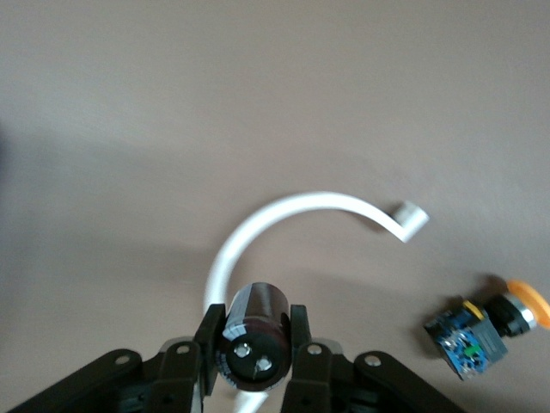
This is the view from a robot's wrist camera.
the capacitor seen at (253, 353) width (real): 1 in
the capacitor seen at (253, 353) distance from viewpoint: 5 in
